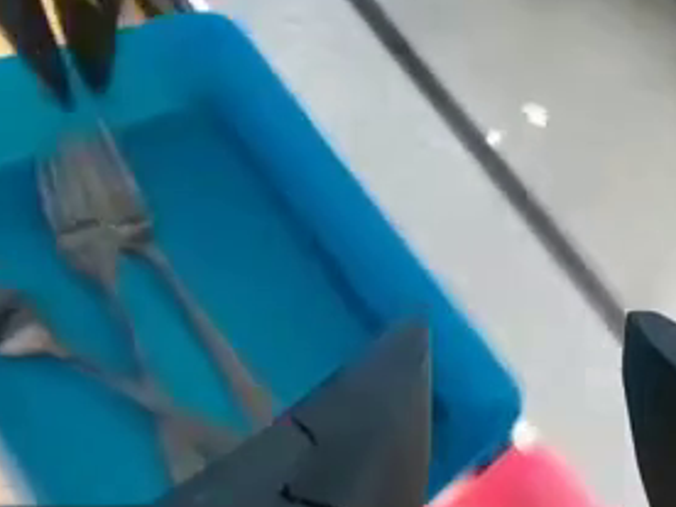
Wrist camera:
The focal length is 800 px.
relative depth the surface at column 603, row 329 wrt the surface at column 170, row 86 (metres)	1.2
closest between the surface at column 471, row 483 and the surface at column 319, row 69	surface at column 471, row 483
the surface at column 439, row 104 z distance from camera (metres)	1.8
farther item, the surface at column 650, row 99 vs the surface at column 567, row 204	surface at column 650, row 99
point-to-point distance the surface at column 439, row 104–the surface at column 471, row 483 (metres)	1.5
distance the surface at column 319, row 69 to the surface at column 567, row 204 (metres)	0.6
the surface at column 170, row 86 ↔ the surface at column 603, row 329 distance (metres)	1.4
